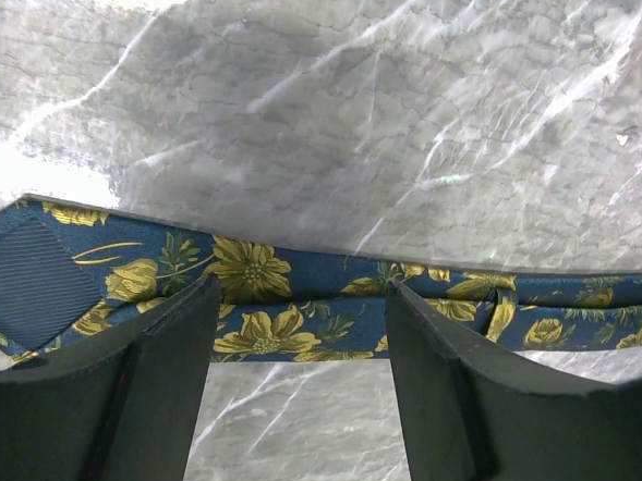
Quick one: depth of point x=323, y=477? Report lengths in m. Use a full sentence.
From where the picture was taken, point x=323, y=477 is about 0.265m away.
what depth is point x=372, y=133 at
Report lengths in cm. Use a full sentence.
The distance from the camera to point x=372, y=133 is 18.2cm.
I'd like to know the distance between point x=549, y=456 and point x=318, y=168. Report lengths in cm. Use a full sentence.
A straight line from point x=549, y=456 to point x=318, y=168 would be 14.4cm long.
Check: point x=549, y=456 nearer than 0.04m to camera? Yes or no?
No.
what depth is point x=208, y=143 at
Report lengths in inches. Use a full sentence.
Seen from the camera, point x=208, y=143 lies at a depth of 6.4in.
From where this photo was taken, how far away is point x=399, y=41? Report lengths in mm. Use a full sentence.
Measured from the camera, point x=399, y=41 is 169mm away.
